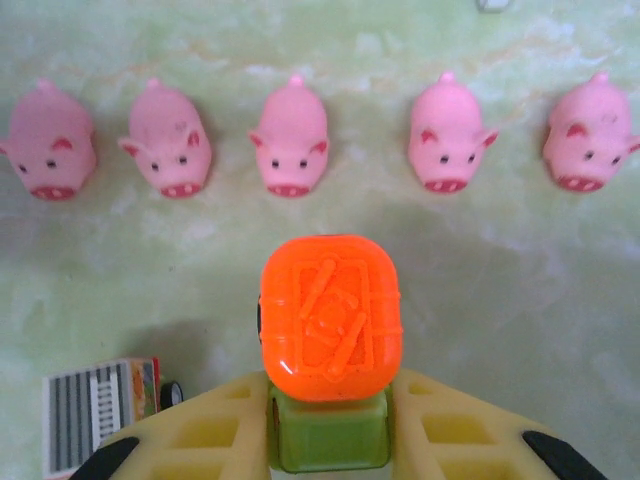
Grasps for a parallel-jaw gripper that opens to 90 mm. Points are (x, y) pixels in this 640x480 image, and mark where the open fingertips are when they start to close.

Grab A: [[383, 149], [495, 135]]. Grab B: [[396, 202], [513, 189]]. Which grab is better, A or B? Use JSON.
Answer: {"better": "A", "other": "slips"}

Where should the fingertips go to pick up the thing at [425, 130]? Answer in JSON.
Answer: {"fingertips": [[413, 85], [471, 208]]}

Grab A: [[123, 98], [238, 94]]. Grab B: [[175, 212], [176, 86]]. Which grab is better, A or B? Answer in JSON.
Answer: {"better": "B", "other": "slips"}

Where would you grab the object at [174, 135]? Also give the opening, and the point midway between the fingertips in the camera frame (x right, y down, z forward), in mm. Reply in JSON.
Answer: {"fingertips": [[117, 154], [235, 136]], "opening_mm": 53, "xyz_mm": [-66, -43, 175]}

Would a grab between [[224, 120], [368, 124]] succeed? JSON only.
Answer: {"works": true}

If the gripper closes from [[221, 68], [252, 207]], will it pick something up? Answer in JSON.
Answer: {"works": false, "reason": "slips"}

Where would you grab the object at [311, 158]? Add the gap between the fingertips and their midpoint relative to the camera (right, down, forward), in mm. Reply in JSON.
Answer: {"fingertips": [[239, 137], [354, 158]], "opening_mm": 53, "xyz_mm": [-12, -42, 176]}

